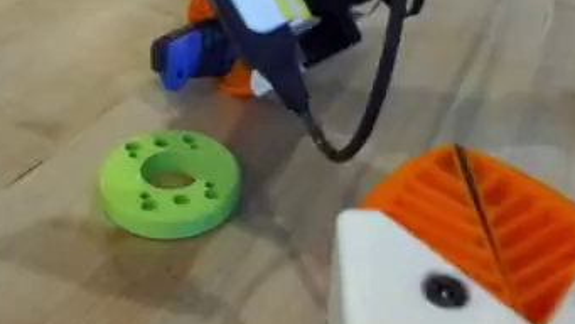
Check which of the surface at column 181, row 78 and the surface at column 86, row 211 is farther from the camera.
surface at column 181, row 78
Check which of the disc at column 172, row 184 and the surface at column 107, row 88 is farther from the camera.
surface at column 107, row 88
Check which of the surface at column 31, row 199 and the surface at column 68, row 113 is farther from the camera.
surface at column 68, row 113
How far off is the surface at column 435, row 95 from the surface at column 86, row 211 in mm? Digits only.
310
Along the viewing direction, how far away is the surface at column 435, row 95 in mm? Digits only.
538
